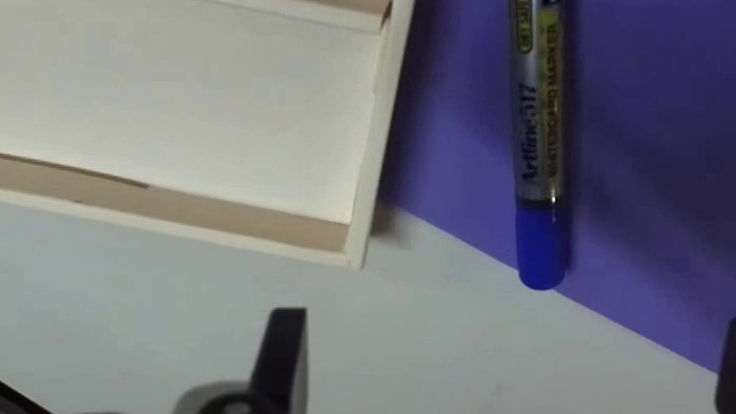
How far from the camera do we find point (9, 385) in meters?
0.361

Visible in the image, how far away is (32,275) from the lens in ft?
1.092

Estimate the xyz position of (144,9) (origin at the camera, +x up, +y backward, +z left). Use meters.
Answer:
(0.069, -0.276, 0.078)

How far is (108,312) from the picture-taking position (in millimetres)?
337

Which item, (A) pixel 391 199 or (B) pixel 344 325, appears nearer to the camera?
(A) pixel 391 199

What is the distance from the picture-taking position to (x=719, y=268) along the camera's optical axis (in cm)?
29.4

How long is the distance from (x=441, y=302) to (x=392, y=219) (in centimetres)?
4.3

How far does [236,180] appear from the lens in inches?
11.73

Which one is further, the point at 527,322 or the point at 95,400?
the point at 95,400

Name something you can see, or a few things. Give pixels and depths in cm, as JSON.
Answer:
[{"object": "marker", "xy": [536, 102], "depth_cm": 25.7}, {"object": "purple sheet", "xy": [665, 135], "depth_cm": 27.5}, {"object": "tray", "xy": [139, 81], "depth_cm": 28.6}]

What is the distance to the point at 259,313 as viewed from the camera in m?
0.329

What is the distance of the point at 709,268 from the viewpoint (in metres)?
0.294

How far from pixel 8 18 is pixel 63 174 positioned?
2.33 inches

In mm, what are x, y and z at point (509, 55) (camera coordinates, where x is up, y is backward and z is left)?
(50, -257, -47)

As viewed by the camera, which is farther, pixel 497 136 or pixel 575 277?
pixel 575 277

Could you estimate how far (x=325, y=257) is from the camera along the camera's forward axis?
0.919 feet

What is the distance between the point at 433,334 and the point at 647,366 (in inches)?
3.54

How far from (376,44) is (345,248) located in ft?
0.238
